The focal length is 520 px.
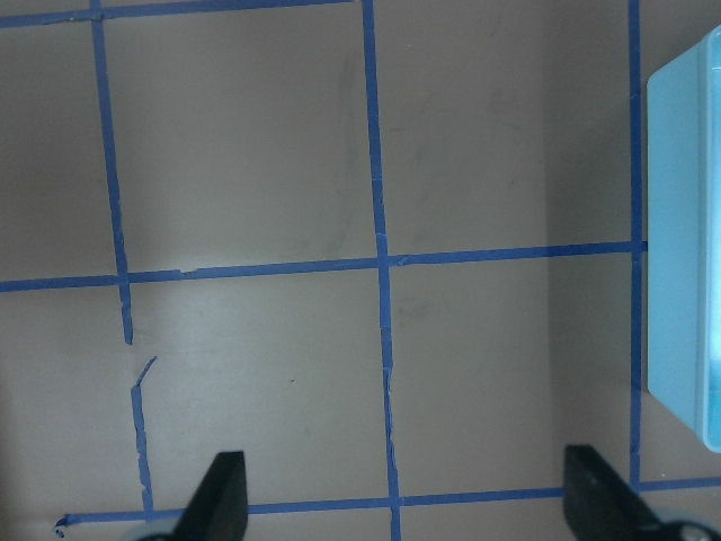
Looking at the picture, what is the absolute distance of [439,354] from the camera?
1.651 feet

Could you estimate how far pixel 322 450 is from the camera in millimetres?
515

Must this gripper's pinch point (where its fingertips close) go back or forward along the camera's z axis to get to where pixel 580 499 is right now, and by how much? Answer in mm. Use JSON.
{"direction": "back", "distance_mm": 26}

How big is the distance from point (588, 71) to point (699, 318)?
235 mm

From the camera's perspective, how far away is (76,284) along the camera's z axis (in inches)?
19.49

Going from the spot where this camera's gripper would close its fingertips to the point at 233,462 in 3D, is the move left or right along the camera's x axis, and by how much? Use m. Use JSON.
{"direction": "left", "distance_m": 0.046}

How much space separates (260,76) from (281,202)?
11.5 centimetres

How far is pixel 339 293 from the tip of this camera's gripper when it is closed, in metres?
0.341

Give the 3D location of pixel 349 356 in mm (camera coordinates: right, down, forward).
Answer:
(-17, 87, 504)

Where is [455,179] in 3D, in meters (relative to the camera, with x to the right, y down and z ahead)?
(0.082, -0.081, 0.483)

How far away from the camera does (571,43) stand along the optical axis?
0.468 metres

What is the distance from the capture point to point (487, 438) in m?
0.513

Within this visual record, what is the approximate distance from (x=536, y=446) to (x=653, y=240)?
22.7cm

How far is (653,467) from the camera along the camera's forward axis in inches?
20.33

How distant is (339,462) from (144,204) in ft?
1.022

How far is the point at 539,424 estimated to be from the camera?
0.511m

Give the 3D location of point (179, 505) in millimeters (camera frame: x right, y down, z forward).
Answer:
(-189, 240, 522)

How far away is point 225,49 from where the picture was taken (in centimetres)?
46.9

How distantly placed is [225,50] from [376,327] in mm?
290

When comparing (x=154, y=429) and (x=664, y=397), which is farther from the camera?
(x=154, y=429)

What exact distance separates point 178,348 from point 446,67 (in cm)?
36.5

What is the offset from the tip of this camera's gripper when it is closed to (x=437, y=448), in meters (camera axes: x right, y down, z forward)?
(0.059, 0.119, 0.355)

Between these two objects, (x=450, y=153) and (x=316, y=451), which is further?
(x=316, y=451)

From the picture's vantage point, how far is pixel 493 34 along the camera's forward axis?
468 millimetres
